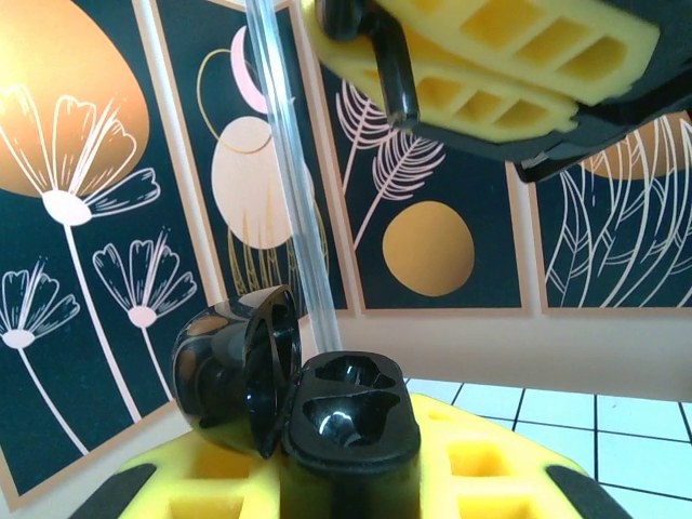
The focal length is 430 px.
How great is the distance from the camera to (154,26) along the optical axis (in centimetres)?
64.0

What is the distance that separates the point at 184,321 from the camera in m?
0.655

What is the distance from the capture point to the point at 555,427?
0.579 m

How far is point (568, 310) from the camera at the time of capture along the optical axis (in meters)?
0.697

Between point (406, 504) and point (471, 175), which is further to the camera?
point (471, 175)

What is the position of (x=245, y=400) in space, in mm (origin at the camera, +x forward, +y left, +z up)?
(67, 15, -22)

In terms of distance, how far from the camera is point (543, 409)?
2.047 feet

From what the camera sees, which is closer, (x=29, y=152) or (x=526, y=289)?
(x=29, y=152)

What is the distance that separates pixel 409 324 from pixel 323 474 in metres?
0.805

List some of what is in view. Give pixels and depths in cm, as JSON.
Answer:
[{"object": "black earbud", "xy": [389, 81], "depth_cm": 7.7}, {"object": "black case", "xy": [346, 417], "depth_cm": 8.1}]

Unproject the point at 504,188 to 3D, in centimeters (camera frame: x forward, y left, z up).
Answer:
(70.1, -26.4, 12.0)

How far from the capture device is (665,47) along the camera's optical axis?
7.7 centimetres

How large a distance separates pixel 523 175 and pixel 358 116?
0.682 metres

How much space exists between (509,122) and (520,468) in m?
0.076

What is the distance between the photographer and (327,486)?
6.5 cm

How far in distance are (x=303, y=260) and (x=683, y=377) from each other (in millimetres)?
678

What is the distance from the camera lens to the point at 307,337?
3.027ft

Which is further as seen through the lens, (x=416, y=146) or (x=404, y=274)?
(x=404, y=274)
